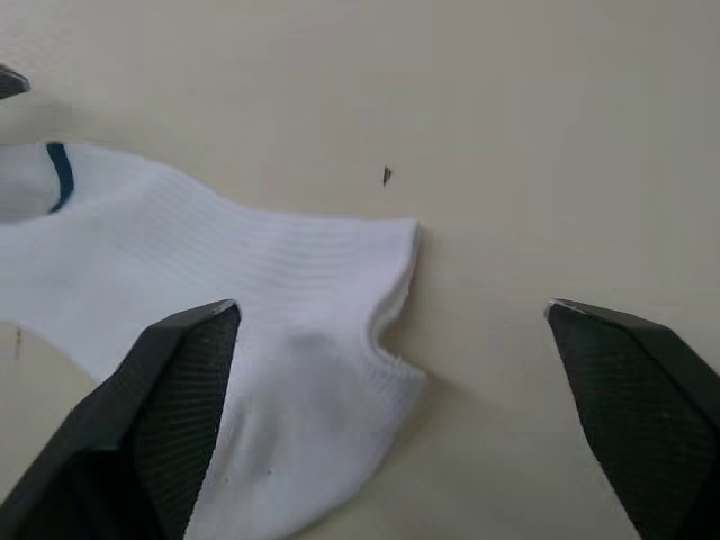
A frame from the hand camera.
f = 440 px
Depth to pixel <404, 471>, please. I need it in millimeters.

103 mm

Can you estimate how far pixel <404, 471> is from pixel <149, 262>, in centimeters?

11.7 cm

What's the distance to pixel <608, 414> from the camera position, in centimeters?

7.9 cm

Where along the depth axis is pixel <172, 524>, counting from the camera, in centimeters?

6.4 cm

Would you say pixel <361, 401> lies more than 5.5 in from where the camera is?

no

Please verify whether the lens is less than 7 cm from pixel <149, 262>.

no

